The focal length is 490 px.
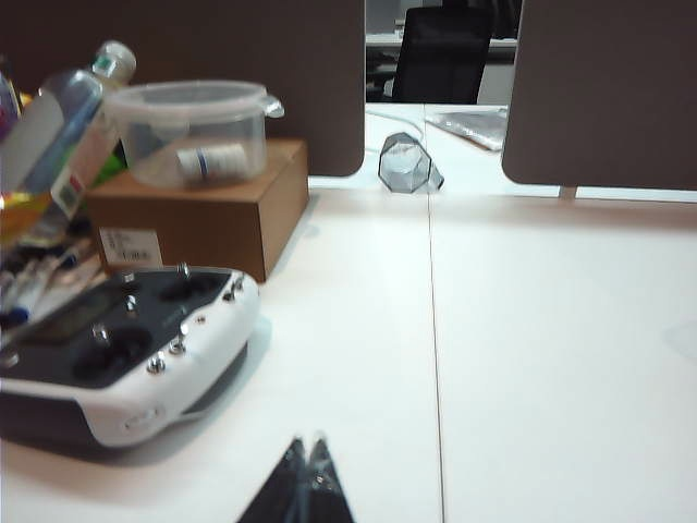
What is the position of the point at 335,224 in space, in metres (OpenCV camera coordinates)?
(-0.028, -0.049, 0.643)

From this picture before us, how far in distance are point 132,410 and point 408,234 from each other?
15.94 inches

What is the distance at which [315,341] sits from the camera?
42.2 centimetres

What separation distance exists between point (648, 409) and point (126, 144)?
1.662 feet

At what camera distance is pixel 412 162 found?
743mm

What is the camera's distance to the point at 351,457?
315 millimetres

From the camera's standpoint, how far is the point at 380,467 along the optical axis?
30.9cm

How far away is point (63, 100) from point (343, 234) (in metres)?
0.326

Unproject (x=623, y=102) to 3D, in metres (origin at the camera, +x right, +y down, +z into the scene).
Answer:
(0.345, -0.208, 0.647)

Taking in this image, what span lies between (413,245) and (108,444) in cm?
38.9

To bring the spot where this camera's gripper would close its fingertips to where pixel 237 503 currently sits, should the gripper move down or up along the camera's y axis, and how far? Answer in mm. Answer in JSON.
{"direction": "down", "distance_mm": 100}

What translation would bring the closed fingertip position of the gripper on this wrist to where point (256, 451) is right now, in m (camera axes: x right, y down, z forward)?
(-0.056, 0.083, 0.224)

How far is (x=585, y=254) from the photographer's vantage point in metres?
0.575

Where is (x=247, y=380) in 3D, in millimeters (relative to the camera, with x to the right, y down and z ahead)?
(-84, 90, 378)

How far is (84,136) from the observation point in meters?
0.485

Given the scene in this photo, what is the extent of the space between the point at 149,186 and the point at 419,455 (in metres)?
0.363

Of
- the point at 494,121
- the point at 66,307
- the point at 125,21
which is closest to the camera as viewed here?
the point at 66,307

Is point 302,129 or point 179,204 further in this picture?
point 302,129

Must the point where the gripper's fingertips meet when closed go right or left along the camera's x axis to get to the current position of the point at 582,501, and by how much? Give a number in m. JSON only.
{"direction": "right", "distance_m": 0.140}

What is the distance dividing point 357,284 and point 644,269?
315 millimetres

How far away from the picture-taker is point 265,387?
1.220 feet

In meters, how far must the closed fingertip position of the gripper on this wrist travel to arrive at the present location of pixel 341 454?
0.238

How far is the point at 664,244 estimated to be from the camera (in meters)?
0.602

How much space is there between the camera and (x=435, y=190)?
75.9 cm

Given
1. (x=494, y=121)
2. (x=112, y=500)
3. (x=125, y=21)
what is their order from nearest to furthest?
1. (x=112, y=500)
2. (x=125, y=21)
3. (x=494, y=121)
